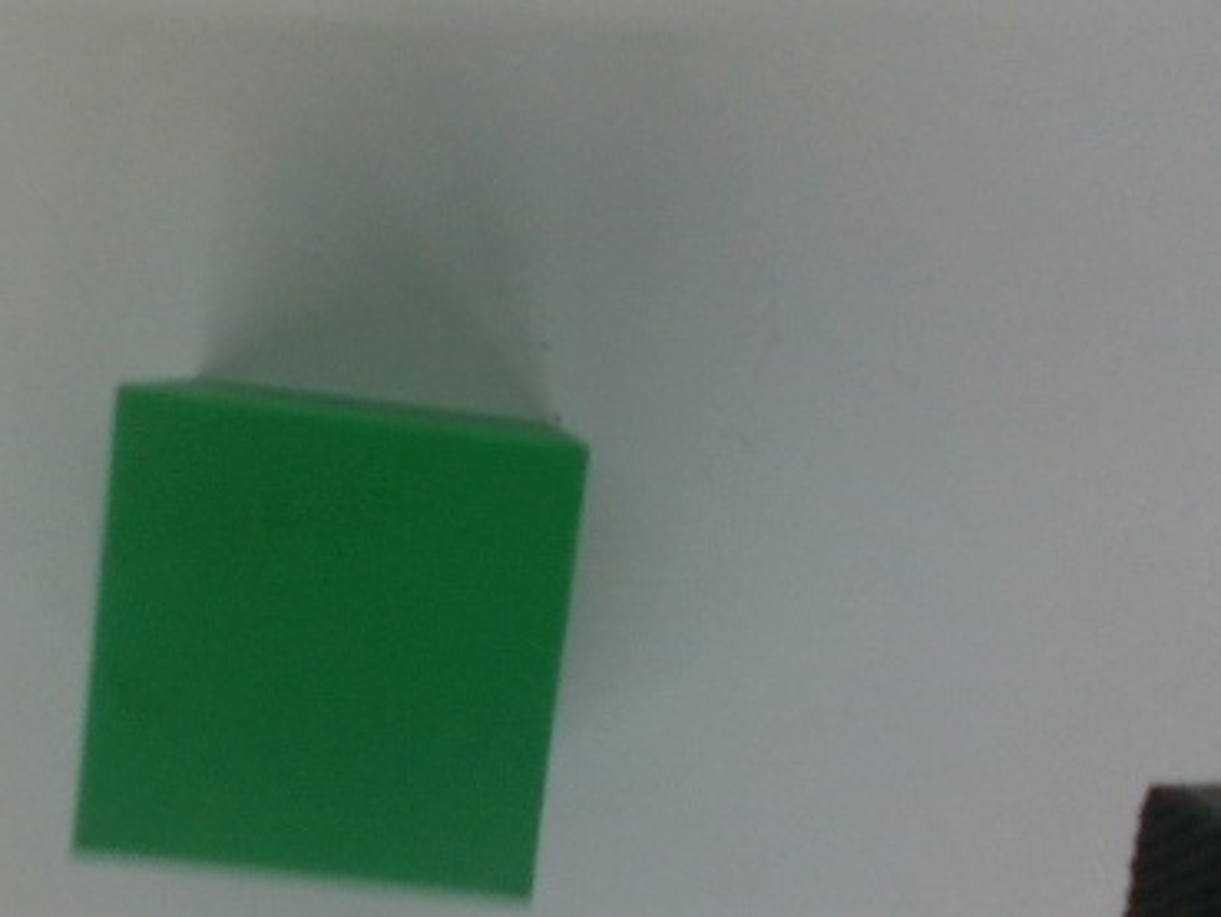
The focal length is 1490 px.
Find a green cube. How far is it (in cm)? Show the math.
Location: (329, 640)
Endpoints: (98, 610), (562, 663)
Size in pixels = √((562 - 98)² + (663 - 610)²) = 467 px
Physical size ≈ 4.9 cm
Depth = focal length · physical size / size in pixels = 1490 · 4.9 / 467 = 15.6 cm
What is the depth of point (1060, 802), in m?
0.213
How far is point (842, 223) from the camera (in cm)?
20.3
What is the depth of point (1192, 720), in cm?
21.2
